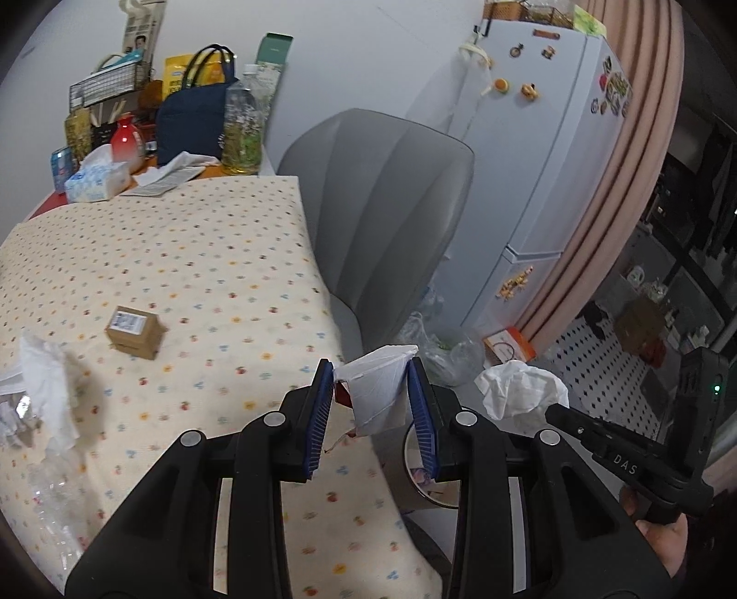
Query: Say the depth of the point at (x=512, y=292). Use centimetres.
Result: roughly 102.9 centimetres
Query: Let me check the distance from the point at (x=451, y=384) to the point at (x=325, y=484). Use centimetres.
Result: roughly 95.0 centimetres
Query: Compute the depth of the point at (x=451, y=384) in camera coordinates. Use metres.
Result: roughly 1.016 metres
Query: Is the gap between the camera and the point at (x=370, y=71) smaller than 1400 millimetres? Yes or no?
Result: yes
